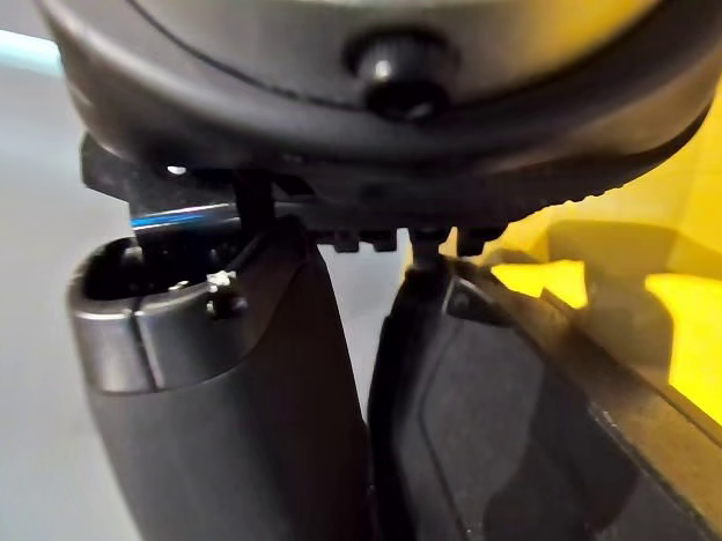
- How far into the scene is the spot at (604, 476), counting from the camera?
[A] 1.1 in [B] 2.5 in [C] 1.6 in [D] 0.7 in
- B
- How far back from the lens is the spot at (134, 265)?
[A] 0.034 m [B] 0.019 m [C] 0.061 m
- C
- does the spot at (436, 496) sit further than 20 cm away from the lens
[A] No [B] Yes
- A
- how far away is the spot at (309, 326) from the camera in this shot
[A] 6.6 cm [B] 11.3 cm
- A
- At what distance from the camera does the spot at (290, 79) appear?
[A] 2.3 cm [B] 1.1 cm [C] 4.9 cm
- C
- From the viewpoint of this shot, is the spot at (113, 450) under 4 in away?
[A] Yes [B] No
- A
